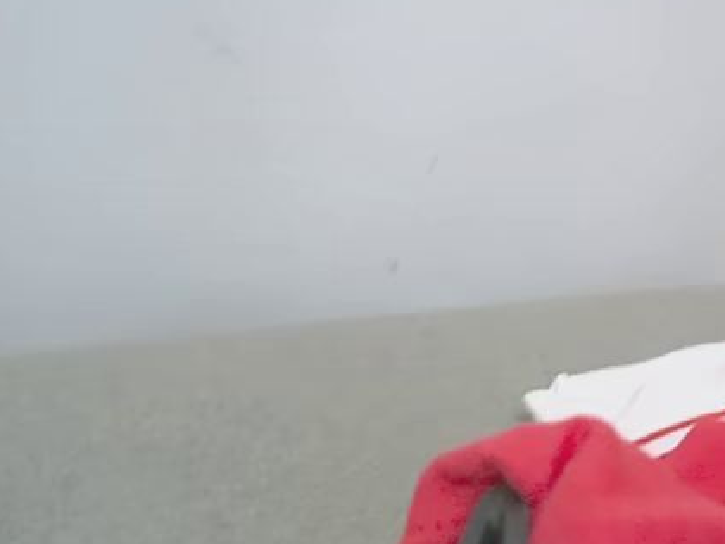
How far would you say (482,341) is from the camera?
44.2 centimetres

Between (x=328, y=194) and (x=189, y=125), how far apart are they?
0.12 m

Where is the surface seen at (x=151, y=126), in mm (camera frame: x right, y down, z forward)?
(-142, -97, 635)

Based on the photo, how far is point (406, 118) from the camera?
68.6 centimetres

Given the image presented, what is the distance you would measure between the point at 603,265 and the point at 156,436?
1.800 ft

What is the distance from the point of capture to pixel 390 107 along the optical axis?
67.8 cm

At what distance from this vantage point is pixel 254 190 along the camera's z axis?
677mm

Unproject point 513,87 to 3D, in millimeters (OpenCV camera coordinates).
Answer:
(123, -149, 699)

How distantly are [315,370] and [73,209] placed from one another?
0.30 meters

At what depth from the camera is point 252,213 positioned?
68.3 centimetres

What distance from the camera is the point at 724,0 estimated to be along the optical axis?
720mm

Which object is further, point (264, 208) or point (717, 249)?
point (717, 249)

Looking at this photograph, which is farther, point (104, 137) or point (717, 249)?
point (717, 249)

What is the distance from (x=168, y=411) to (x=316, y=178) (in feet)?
1.10

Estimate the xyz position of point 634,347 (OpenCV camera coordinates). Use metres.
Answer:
(0.143, 0.039, 0.433)

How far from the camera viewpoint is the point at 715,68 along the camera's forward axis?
746mm

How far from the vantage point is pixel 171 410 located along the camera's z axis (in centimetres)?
38.3

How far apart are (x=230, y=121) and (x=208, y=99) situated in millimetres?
22

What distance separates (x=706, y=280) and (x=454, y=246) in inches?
11.91

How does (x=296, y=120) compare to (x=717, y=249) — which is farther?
(x=717, y=249)

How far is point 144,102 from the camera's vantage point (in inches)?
24.67
